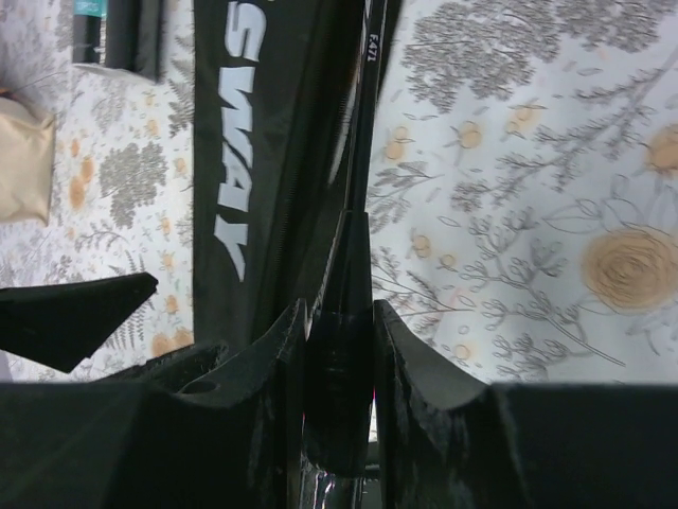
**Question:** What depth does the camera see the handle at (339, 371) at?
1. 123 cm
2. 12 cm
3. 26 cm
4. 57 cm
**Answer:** 2.

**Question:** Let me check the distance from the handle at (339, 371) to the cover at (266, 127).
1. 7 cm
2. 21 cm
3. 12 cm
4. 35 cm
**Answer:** 2.

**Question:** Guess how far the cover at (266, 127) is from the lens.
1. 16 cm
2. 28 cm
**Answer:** 2.

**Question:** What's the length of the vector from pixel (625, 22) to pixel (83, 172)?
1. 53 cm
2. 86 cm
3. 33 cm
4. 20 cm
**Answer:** 1.

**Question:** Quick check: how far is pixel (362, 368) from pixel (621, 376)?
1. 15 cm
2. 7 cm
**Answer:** 1.

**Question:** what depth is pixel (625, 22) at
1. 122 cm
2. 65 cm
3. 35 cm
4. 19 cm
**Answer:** 4.

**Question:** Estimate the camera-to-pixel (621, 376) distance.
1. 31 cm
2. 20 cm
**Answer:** 2.

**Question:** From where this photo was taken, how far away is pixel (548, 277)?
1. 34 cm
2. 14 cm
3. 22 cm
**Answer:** 3.

